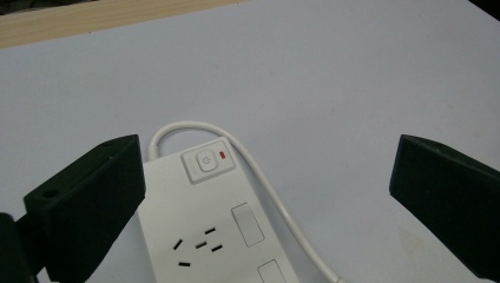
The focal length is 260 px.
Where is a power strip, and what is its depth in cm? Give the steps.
Pixel: (214, 244)
Edge pixels: (147, 247), (262, 208)
Size in pixels = √((262 - 147)² + (247 - 208)²) = 121 px
Actual size ≈ 8.5 cm
Depth = focal length · actual size / size in pixels = 260 · 8.5 / 121 = 18.3 cm
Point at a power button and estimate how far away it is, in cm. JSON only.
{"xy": [205, 157], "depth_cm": 20.9}
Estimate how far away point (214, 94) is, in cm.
27.9
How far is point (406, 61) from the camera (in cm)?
34.0
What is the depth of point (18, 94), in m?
0.253
